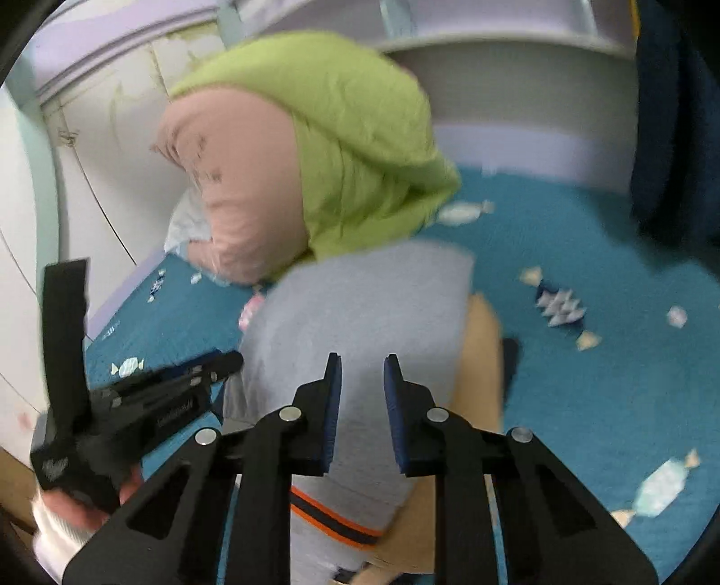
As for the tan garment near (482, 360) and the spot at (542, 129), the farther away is the spot at (542, 129).
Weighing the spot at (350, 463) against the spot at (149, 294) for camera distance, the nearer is the spot at (350, 463).
